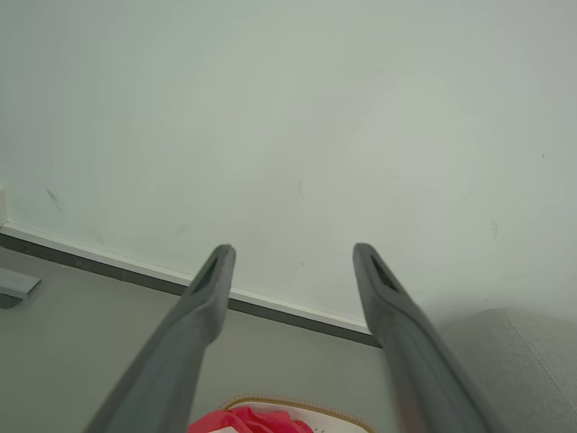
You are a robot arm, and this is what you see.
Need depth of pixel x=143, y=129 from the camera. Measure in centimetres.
The depth is 53.1 cm.
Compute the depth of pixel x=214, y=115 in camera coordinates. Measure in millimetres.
It's 519 mm away.
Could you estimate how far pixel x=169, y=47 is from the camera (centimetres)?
I'd estimate 46.9 cm.
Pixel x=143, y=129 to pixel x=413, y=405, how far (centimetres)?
About 58.7 cm apart.
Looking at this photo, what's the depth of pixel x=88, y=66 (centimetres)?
Pixel x=88, y=66 sits about 48.0 cm away.
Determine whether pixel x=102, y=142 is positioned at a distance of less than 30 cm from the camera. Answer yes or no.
no
